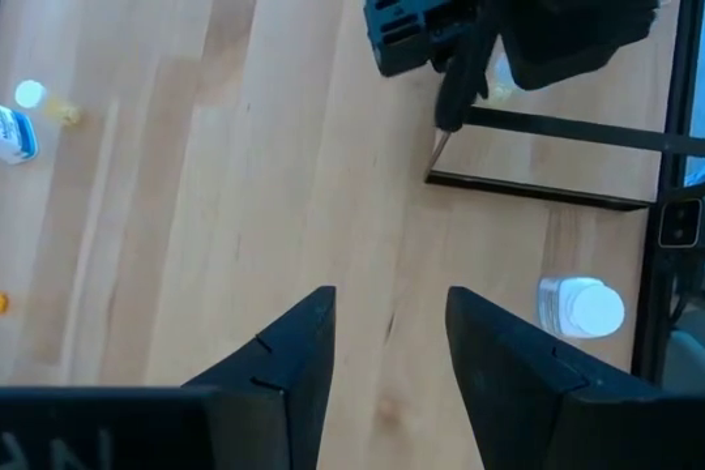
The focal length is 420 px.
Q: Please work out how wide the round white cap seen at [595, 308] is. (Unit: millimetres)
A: 39
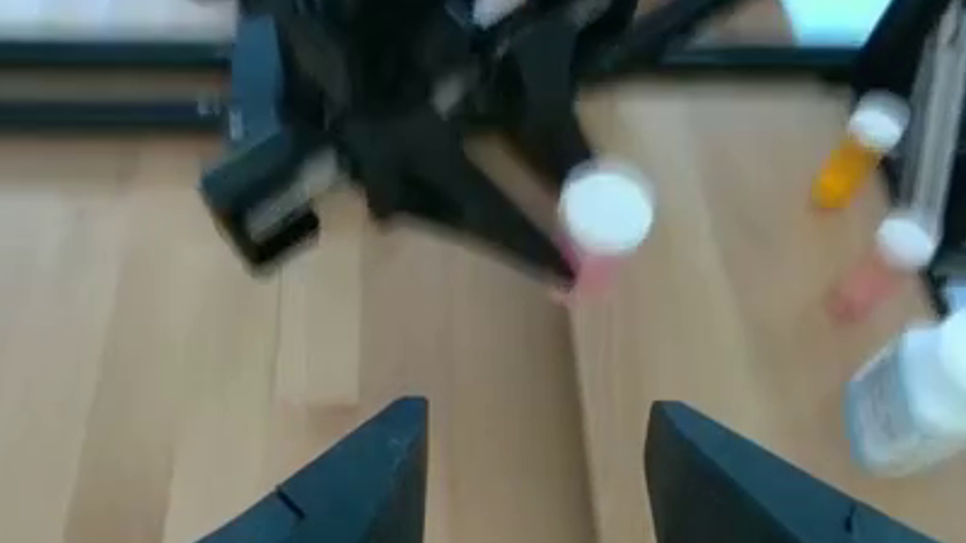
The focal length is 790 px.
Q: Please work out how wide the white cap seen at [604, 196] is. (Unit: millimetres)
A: 29
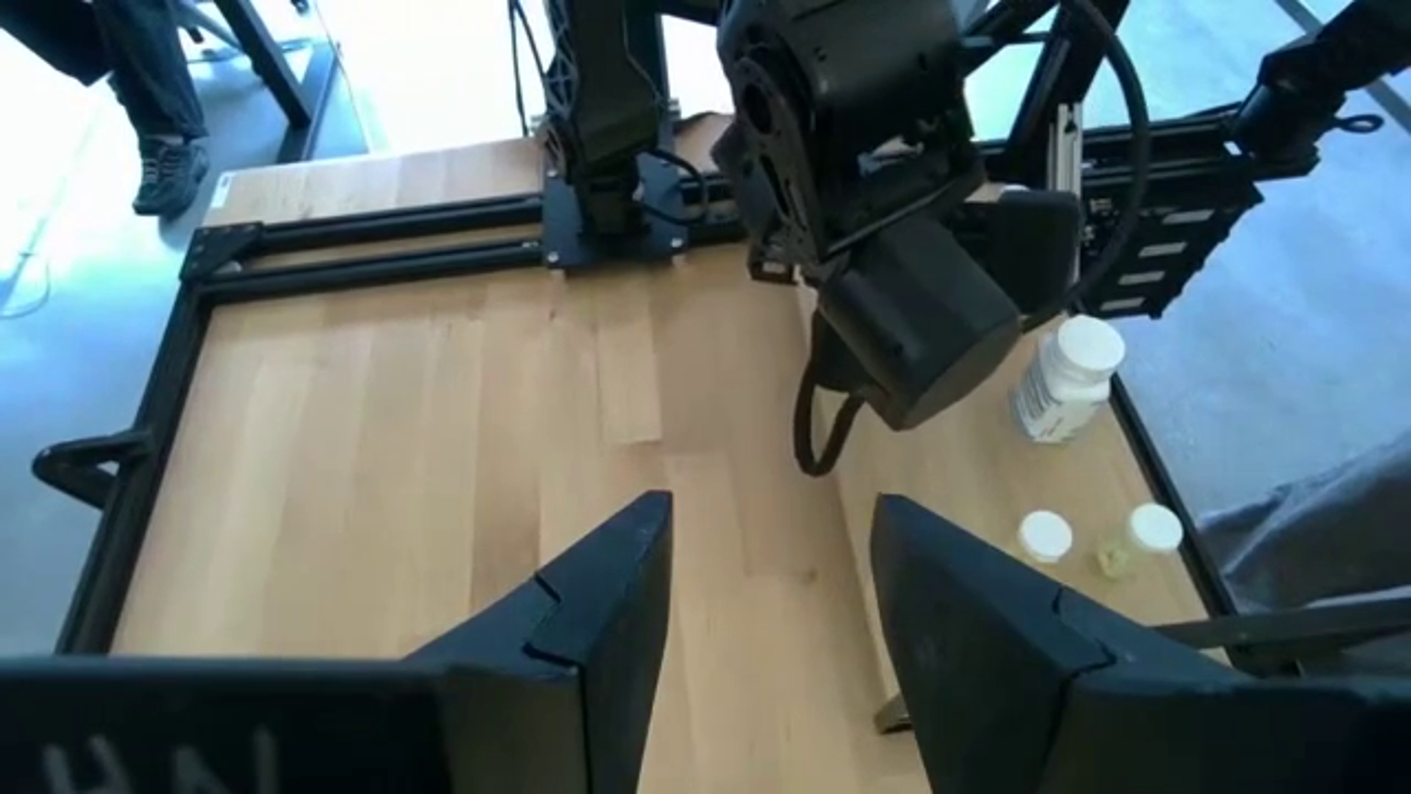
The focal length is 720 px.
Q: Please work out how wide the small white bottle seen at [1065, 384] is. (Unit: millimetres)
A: 46
